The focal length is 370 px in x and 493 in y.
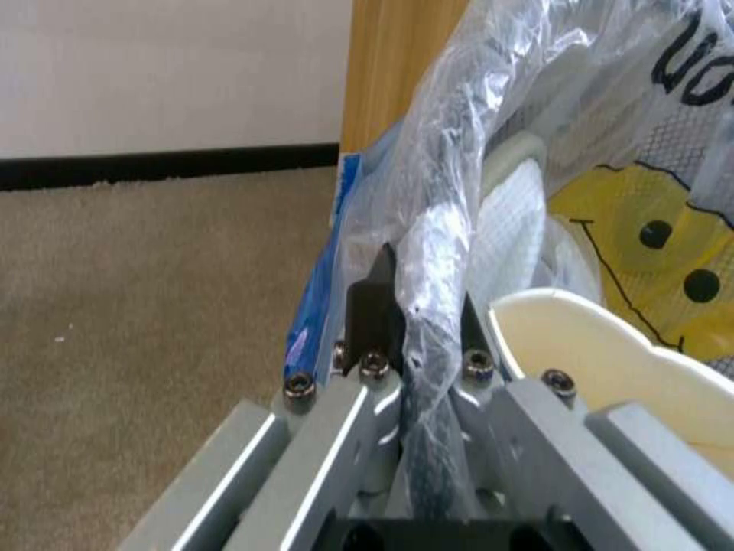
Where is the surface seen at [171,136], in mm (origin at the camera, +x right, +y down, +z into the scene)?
(-420, -226, 788)

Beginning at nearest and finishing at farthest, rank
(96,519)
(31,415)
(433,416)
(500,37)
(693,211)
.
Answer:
(433,416) < (500,37) < (693,211) < (96,519) < (31,415)

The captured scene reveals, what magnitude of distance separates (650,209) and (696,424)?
0.407 ft

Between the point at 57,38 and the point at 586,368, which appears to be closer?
the point at 586,368

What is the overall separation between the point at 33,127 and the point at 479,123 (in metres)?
0.884

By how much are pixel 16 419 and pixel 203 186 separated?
47.4cm

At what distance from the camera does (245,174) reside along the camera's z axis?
0.878m

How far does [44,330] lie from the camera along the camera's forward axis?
52.0 centimetres

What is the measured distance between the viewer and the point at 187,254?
2.189 feet

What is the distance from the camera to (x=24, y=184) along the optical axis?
0.699 metres

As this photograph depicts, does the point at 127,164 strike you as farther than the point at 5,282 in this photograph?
Yes

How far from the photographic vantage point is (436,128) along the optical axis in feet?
0.372

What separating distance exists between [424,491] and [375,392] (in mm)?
22

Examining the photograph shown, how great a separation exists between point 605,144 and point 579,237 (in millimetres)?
41

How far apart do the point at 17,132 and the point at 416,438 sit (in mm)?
908

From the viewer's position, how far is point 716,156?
0.162 metres

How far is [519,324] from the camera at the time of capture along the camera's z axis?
116mm

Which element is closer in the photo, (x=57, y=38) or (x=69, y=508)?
(x=69, y=508)

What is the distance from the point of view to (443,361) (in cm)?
9.3

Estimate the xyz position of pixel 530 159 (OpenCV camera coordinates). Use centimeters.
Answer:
(6.9, -3.7, 15.7)

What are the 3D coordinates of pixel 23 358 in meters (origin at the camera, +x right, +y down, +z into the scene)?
(-0.460, 0.082, 0.487)

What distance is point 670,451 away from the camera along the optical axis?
0.067m

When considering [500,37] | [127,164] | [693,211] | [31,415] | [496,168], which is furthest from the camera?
[127,164]
